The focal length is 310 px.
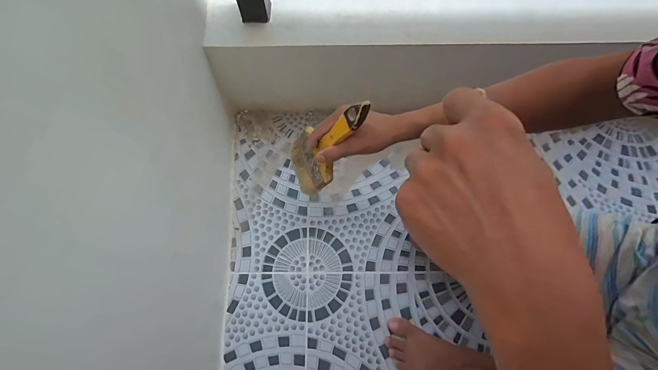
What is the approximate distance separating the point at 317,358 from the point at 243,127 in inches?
21.34

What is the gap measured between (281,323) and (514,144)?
1.971 ft

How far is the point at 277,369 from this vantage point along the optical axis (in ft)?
1.992

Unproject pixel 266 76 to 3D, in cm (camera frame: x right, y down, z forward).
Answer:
(-13.6, -23.5, 66.5)

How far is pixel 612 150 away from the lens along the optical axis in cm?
75.7

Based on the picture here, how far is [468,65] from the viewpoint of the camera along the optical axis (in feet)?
1.929

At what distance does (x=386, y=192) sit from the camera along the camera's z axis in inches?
28.23

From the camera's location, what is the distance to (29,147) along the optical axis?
1.571ft

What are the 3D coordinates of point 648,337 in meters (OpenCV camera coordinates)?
(0.374, 0.178, 0.361)

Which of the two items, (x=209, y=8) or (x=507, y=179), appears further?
(x=209, y=8)

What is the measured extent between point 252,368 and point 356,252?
309 mm

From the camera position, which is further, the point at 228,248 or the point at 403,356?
the point at 228,248

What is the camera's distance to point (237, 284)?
0.656 m

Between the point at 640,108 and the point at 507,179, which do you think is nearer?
the point at 507,179

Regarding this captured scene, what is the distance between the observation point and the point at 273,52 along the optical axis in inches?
23.23

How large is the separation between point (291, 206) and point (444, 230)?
57.2 centimetres

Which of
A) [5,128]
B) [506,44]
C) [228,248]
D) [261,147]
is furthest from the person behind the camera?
[261,147]

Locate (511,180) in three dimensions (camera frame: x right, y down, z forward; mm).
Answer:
(86, -2, 145)

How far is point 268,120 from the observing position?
77.1cm

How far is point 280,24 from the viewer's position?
1.901 feet

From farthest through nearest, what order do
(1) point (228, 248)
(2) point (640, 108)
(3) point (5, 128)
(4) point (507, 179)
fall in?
(1) point (228, 248)
(3) point (5, 128)
(2) point (640, 108)
(4) point (507, 179)

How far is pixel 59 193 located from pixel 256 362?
46.4 centimetres

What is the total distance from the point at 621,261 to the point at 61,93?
2.805ft
